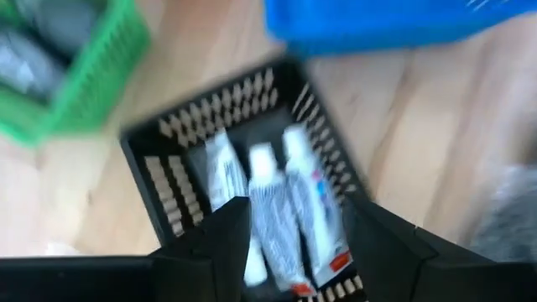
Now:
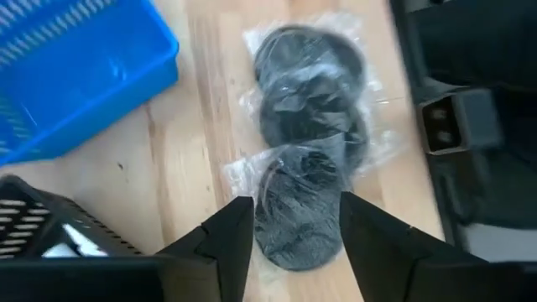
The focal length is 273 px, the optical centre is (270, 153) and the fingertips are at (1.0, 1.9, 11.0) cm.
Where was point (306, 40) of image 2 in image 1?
out of view
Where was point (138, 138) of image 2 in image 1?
[385, 81]
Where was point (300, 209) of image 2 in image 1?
out of view
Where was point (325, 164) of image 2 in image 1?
out of view
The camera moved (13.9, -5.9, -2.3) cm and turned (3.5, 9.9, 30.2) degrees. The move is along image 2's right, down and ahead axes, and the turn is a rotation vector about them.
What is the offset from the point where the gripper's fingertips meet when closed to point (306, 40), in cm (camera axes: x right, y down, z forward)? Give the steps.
Same point in image 1: out of view, so can't triangulate
Depth by eye ≈ 26.1 cm
Right of the camera = (x − centre x) × depth ÷ focal length = (306 − 270) × 26.1 ÷ 273 = 3.4 cm
Down from the camera = (y − centre y) × depth ÷ focal length = (40 − 153) × 26.1 ÷ 273 = -10.8 cm
From the fingertips = (right, down, depth) − fingertips = (3.4, -10.8, 26.1) − (1.0, 1.9, 11.0) = (2.4, -12.7, 15.1) cm
Is that point where the fingertips would close? no
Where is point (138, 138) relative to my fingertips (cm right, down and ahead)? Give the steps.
Same point in image 1: (385, 81)
Lens distortion: small
With the camera's turn undone = (385, 81) rotated by (-3.5, -9.9, -30.2) degrees = (290, 67)
Shift in x = 290 − 138 = 152 px
Pixels from centre = 290 − 270 = 20 px
Depth = (focal length × move right − pixels from centre × move ahead) ÷ shift = (273 × 13.9 − 20 × (-2.3)) ÷ 152 = (3794.7 − (-46)) ÷ 152 = 3840.7 ÷ 152 = 25.3 cm
Right of the camera ≈ -12.4 cm
Down from the camera ≈ -1.4 cm
From the fingertips = (right, down, depth) − fingertips = (-12.4, -1.4, 25.3) − (1.0, 1.9, 11.0) = (-13.4, -3.3, 14.3) cm
Is that point where the fingertips would close? no
